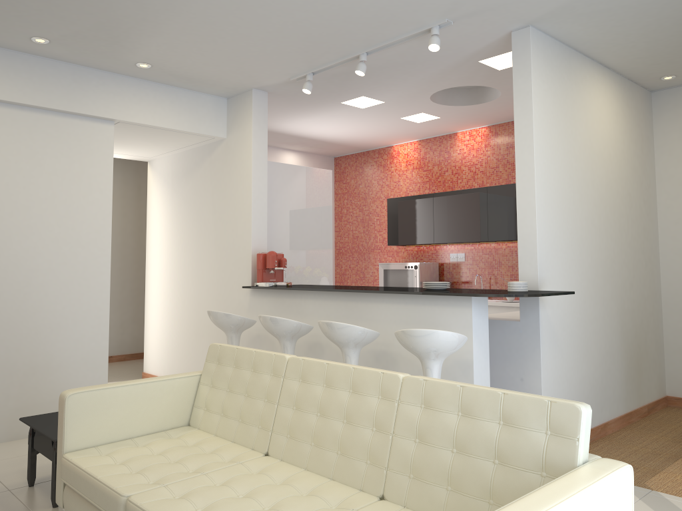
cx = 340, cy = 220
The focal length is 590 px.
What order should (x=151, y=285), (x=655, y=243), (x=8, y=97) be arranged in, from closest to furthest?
1. (x=8, y=97)
2. (x=655, y=243)
3. (x=151, y=285)

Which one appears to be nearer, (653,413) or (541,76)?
(541,76)

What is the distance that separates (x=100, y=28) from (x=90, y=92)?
3.29 ft

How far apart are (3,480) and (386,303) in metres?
2.85

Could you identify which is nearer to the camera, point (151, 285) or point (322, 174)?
point (322, 174)

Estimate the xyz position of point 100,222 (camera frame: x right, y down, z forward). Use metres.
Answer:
(-2.19, 0.02, 5.37)

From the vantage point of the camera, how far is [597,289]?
4927 mm

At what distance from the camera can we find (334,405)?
8.96 feet

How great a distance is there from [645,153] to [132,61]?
196 inches

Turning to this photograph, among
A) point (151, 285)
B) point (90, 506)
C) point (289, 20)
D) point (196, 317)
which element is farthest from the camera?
point (151, 285)

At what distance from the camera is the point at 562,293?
3.94 m

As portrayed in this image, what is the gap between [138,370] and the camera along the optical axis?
8084 mm

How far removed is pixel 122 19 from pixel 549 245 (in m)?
3.56

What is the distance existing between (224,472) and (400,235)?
559 cm

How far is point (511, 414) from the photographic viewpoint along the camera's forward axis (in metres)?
2.11

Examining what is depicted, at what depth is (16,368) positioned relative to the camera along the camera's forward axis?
15.8ft

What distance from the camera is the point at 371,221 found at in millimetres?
8941

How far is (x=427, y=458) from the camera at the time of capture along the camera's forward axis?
2.29 meters

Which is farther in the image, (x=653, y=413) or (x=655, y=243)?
(x=655, y=243)

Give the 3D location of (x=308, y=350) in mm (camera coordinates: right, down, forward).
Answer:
(-280, 1130, 5111)

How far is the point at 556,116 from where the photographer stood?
4.62 m

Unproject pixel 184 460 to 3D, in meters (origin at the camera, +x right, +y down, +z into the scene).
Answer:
(-0.77, 1.18, 2.91)

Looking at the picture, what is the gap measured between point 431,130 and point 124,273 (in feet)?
16.6
